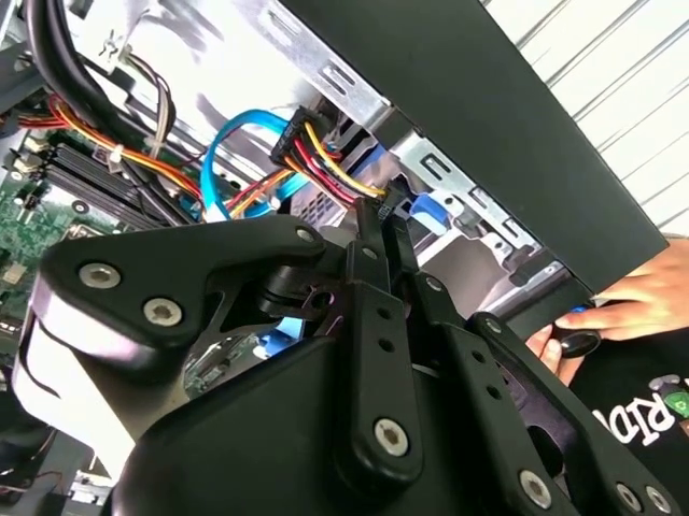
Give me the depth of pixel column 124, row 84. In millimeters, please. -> 286 mm
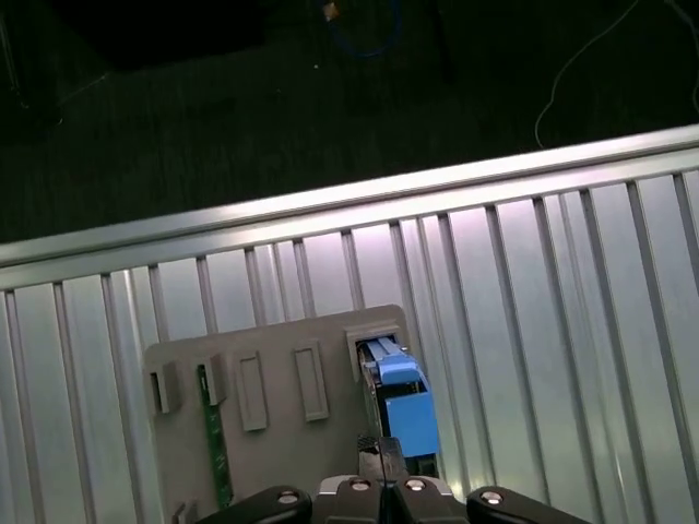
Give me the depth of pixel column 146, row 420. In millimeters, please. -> 340 mm
